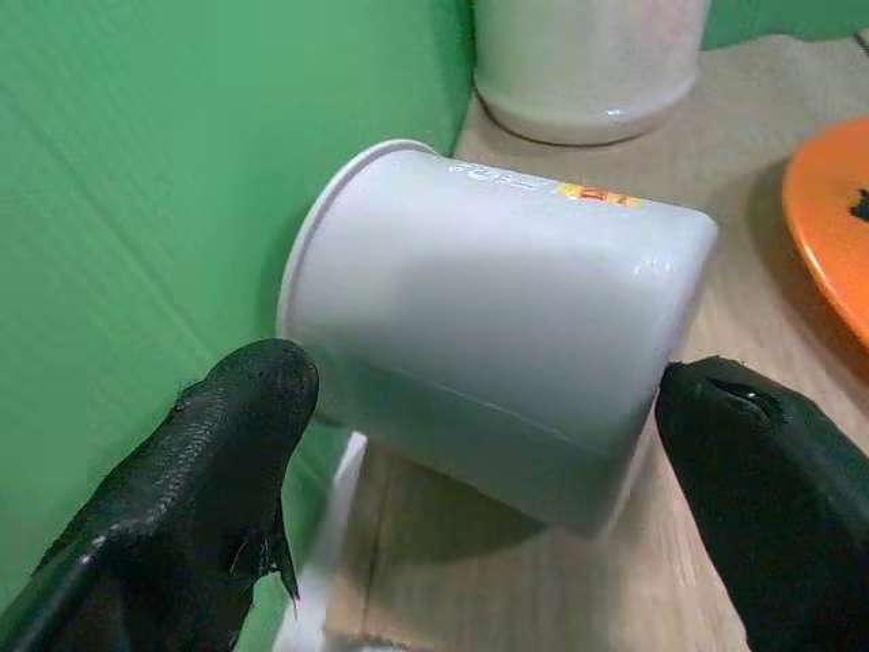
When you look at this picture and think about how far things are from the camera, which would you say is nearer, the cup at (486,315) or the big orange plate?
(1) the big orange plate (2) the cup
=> (2)
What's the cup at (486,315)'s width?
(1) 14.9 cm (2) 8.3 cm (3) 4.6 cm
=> (2)
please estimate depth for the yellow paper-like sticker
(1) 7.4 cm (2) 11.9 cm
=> (2)
